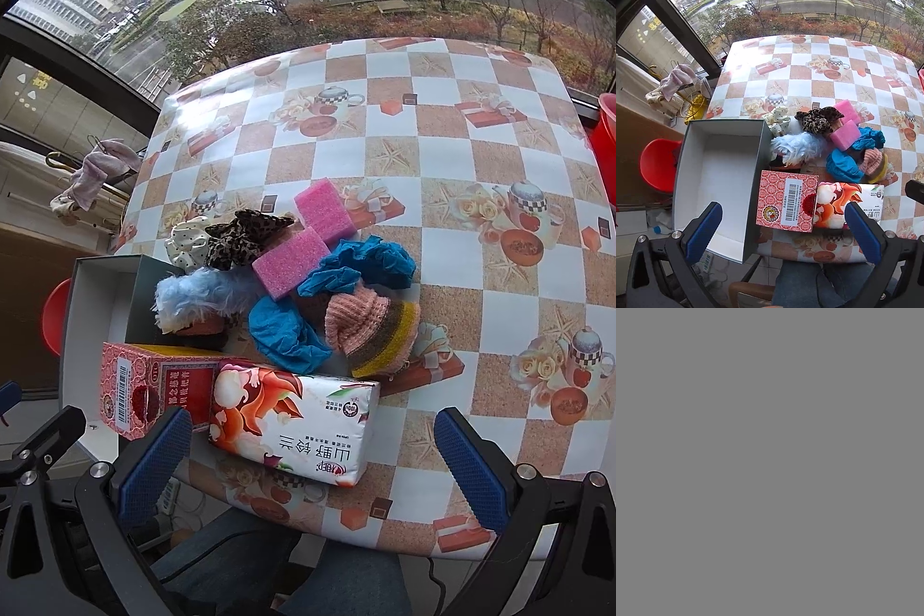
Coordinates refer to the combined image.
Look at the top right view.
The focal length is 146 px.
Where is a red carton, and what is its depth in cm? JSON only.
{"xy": [787, 201], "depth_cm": 18.2}
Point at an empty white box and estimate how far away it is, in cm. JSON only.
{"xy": [716, 171], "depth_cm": 36.1}
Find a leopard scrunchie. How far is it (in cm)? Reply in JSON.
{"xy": [817, 120], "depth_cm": 27.3}
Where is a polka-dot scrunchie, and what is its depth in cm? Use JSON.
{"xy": [777, 120], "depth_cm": 31.7}
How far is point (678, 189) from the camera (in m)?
0.278
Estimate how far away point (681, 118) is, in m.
1.098
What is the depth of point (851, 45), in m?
0.360
